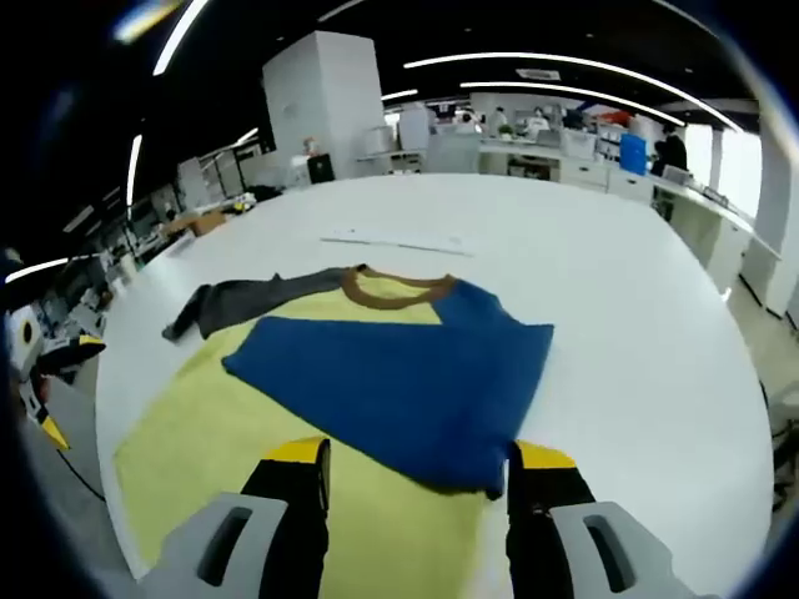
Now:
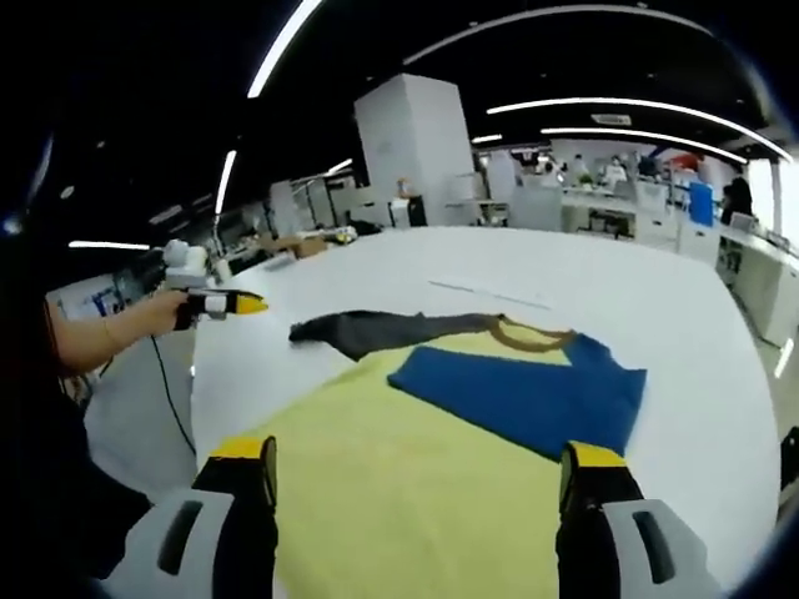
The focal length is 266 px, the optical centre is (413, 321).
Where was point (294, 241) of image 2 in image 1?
[191, 218]
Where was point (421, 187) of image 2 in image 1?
[329, 145]
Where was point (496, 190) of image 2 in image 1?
[408, 141]
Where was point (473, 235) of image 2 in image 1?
[377, 184]
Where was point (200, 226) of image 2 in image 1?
[112, 223]
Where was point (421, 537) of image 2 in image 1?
out of view
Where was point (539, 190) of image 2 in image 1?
[455, 137]
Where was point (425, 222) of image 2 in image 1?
[331, 179]
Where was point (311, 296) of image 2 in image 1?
[198, 278]
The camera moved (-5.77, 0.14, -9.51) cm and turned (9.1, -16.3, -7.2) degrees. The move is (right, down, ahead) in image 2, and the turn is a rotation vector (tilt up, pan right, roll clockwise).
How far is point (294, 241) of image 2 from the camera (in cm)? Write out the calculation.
Same point in image 1: (191, 218)
Lens distortion: too large to triangulate
Estimated depth ≈ 126.0 cm
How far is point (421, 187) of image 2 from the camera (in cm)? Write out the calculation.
Same point in image 1: (329, 145)
Lens distortion: too large to triangulate
Estimated depth ≈ 271.2 cm
